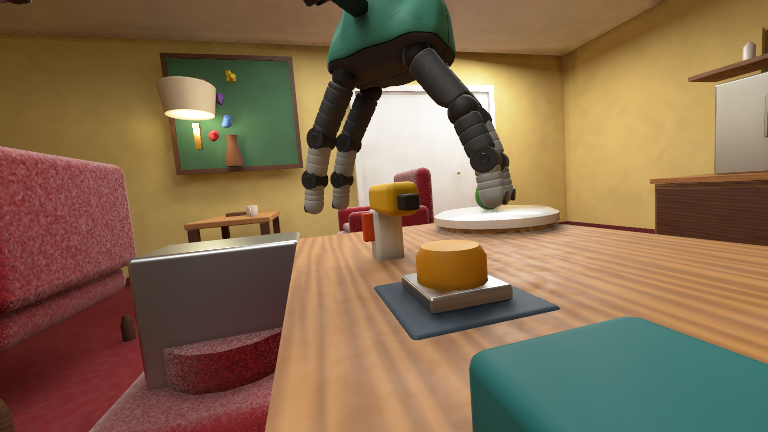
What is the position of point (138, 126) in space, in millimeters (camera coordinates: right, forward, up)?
(-2709, 3309, 988)

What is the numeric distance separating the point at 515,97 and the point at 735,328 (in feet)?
16.268

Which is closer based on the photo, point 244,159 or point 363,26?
point 363,26

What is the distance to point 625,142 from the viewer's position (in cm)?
388.9

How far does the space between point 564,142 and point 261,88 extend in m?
4.493

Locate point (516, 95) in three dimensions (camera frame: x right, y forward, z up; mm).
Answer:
(1985, 4493, 1806)

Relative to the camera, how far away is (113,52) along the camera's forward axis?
3210 millimetres

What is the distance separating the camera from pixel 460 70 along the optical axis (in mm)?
4238

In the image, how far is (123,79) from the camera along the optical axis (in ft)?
10.654

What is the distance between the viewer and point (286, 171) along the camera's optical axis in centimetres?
373.2

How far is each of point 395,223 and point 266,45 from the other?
12.956 feet

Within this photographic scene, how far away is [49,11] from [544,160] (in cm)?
596.5

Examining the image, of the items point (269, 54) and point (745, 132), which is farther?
point (269, 54)

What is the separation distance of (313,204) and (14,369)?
8.674ft

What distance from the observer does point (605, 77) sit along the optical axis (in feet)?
13.303

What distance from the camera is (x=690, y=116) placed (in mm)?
3221

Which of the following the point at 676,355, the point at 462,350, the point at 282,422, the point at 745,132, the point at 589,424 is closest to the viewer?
the point at 589,424

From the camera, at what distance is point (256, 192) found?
12.006 ft

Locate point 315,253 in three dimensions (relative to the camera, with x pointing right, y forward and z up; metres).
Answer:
(-0.147, 0.642, -0.080)

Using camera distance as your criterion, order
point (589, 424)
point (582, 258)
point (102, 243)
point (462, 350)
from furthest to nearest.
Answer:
point (102, 243) → point (582, 258) → point (462, 350) → point (589, 424)

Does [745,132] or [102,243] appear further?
[745,132]

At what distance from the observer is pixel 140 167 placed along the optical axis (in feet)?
10.952

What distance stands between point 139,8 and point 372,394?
156.95 inches
